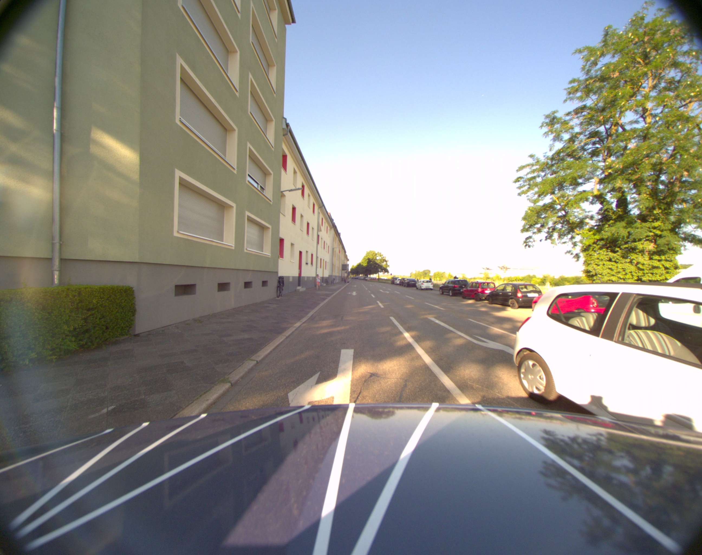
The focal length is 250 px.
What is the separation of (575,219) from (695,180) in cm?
572

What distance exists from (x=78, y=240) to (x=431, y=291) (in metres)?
30.6

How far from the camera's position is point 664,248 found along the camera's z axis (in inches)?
496

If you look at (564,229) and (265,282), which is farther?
(564,229)

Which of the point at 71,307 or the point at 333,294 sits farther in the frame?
the point at 333,294

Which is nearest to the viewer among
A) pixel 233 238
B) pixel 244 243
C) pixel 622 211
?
pixel 233 238

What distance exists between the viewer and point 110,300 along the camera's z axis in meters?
4.59

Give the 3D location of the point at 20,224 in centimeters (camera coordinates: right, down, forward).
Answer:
(-588, -98, 437)

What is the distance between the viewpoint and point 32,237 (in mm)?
4461

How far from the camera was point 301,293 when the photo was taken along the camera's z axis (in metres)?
20.0

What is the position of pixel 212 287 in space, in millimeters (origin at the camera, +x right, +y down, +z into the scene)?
(-4659, 226, 8203)

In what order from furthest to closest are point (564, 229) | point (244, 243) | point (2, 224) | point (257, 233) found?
point (564, 229) > point (257, 233) > point (244, 243) > point (2, 224)

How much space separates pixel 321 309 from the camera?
41.1ft

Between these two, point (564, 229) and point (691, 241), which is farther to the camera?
point (564, 229)

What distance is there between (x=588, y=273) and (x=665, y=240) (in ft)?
11.3

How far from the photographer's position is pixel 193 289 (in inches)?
286

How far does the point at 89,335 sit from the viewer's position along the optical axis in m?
4.28

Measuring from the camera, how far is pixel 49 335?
12.0 ft

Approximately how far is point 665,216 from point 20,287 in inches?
944

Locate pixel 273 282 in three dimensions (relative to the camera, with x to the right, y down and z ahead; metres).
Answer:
(-4.57, 0.13, 14.26)

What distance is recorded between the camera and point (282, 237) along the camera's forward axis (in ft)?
53.7

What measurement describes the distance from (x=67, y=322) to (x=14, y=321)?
0.62 meters

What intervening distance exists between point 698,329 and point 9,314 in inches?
282
